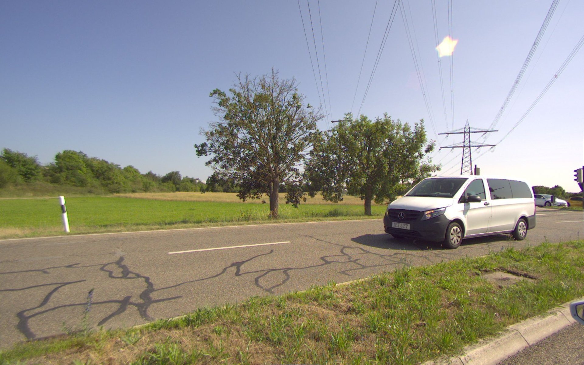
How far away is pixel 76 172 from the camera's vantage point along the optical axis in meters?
65.6

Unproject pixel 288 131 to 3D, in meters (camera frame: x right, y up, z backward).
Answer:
(-0.28, 2.51, -14.77)

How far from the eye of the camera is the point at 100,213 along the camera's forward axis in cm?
2125

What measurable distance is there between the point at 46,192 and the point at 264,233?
58.4 meters

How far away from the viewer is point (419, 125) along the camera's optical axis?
17383 millimetres

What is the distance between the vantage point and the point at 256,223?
35.4 feet

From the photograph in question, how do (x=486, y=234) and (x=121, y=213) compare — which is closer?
(x=486, y=234)

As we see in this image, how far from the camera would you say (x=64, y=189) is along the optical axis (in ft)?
182

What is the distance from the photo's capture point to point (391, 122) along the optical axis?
17098 mm

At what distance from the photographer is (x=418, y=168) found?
17.8m

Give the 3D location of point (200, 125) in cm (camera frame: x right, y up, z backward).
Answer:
(-425, 259, -1364)

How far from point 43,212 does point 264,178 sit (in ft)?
53.6

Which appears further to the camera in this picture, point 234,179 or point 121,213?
point 121,213

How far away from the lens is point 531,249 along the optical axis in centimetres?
641

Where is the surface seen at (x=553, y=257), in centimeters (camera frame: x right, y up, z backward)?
(502, -135, -580)

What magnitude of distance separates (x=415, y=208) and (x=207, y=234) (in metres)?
5.73

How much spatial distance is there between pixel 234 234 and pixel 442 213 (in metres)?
5.51

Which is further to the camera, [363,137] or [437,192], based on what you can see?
[363,137]

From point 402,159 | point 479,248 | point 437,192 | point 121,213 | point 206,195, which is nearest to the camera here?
point 479,248

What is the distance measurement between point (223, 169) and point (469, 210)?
969 cm

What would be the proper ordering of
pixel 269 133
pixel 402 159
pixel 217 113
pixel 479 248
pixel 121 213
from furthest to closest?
pixel 121 213 > pixel 402 159 > pixel 269 133 > pixel 217 113 > pixel 479 248

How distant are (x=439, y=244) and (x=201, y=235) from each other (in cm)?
628

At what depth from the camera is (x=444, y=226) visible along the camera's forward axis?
7.48m
